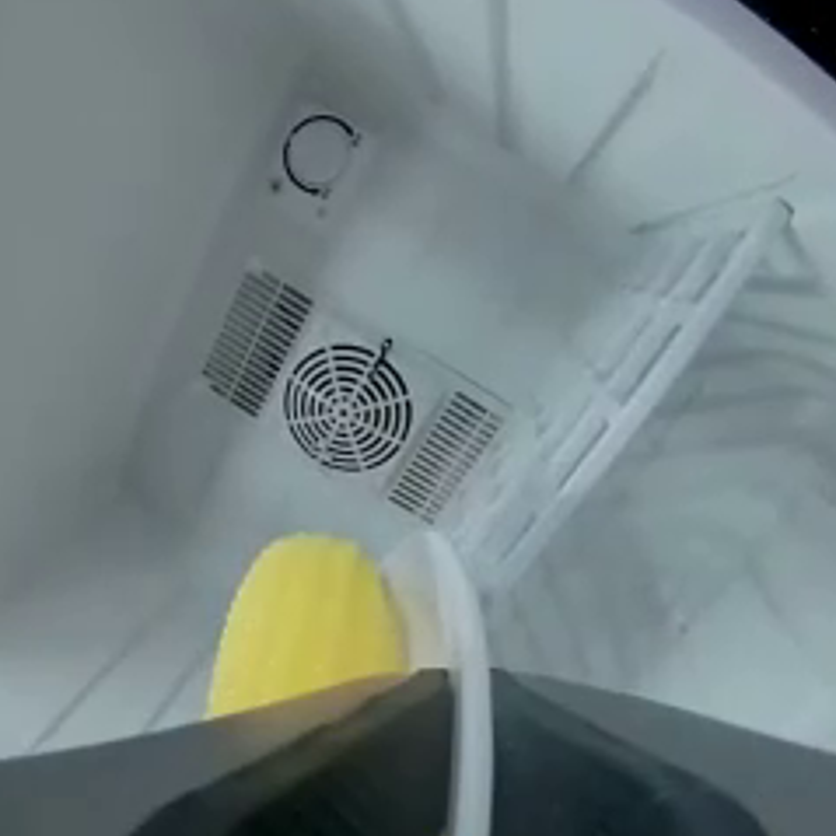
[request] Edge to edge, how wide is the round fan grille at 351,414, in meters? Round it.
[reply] approx. 0.08 meters
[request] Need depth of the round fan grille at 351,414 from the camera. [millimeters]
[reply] approx. 321 millimeters
